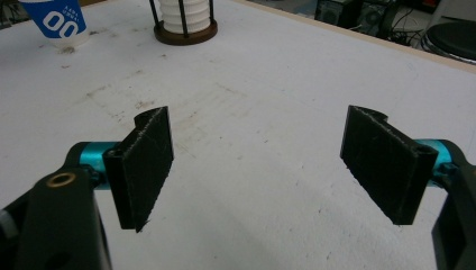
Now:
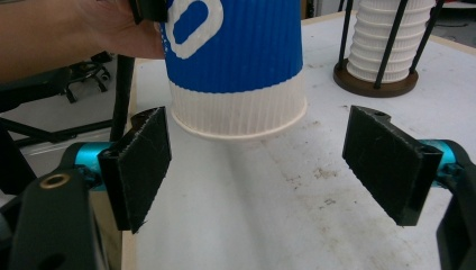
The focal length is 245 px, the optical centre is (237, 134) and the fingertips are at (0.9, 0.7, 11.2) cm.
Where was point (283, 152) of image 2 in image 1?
[109, 98]
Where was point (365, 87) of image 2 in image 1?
[178, 38]
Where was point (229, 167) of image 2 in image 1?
[56, 121]
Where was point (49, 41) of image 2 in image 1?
out of view
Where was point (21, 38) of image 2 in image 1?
out of view
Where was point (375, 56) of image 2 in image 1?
[176, 11]
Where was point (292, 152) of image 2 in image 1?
[117, 96]
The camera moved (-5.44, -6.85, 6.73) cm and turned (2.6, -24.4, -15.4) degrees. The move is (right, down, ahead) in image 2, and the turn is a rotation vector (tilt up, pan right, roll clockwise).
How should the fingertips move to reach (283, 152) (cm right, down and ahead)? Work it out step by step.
In image 1: (109, 98)
Lens distortion: small
Corrected for the turn = (109, 98) rotated by (-2.6, 24.4, 15.4) degrees = (233, 97)
Shift in y = 97 − 152 = -55 px
Pixels from centre = 97 − 134 = -37 px
Depth = (focal length × move down − pixels from centre × move ahead) / shift = (245 × (-6.85) − (-37) × 6.73) / (-55) = (-1678.25 − (-249.01)) / (-55) = -1429.24 / (-55) = 26.0 cm
Right of the camera = (x − centre x) × depth / focal length = (283 − 237) × 26.0 / 245 = 4.9 cm
Down from the camera = (y − centre y) × depth / focal length = (152 − 134) × 26.0 / 245 = 1.9 cm
From the fingertips = (right, down, depth) − fingertips = (4.9, 1.9, 26.0) − (0.9, 0.7, 11.2) = (4.0, 1.2, 14.8) cm
Would the fingertips close on that exact spot? no
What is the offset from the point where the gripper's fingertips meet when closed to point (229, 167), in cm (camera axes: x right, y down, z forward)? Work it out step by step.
In image 1: (56, 121)
Lens distortion: small
Corrected for the turn = (56, 121) rotated by (-2.6, 24.4, 15.4) degrees = (190, 107)
Shift in y = 107 − 167 = -60 px
Pixels from centre = 107 − 134 = -27 px
Depth = (focal length × move down − pixels from centre × move ahead) / shift = (245 × (-6.85) − (-27) × 6.73) / (-60) = (-1678.25 − (-181.71)) / (-60) = -1496.54 / (-60) = 24.9 cm
Right of the camera = (x − centre x) × depth / focal length = (229 − 237) × 24.9 / 245 = -0.8 cm
Down from the camera = (y − centre y) × depth / focal length = (167 − 134) × 24.9 / 245 = 3.4 cm
From the fingertips = (right, down, depth) − fingertips = (-0.8, 3.4, 24.9) − (0.9, 0.7, 11.2) = (-1.7, 2.7, 13.7) cm
Would the fingertips close on that exact spot? no
